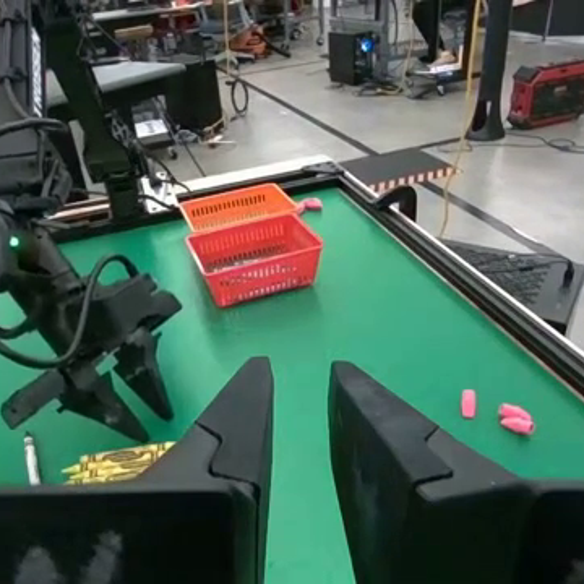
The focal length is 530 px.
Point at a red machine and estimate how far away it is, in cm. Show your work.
Pixel: (553, 86)
Edges: (548, 65), (555, 121)
Apparent size = sqrt((555 - 548)^2 + (121 - 65)^2) = 56 px
Physical size ≈ 37.6 cm
Distance from the camera = focal length * physical size / apparent size = 530 * 37.6 / 56 = 355.9 cm
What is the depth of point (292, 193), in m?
0.90
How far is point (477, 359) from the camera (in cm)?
51.6
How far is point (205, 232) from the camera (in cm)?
69.0
